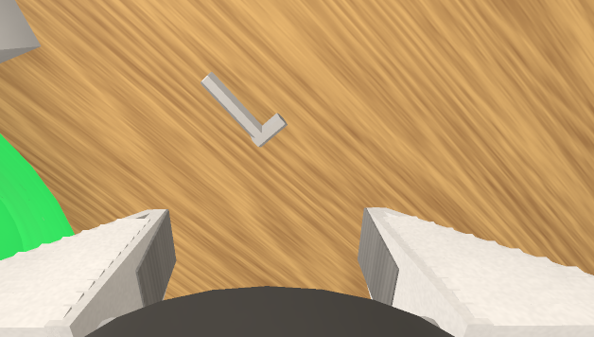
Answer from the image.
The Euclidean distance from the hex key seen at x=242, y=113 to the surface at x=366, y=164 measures 63 mm.
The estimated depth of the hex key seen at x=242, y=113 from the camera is 135 mm.
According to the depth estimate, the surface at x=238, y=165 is 152 mm from the camera.
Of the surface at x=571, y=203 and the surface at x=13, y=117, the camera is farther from the surface at x=571, y=203.
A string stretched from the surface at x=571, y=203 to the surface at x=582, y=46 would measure 75 mm.
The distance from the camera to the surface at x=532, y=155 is 161 mm.
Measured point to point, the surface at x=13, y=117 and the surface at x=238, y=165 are 105 mm apart.
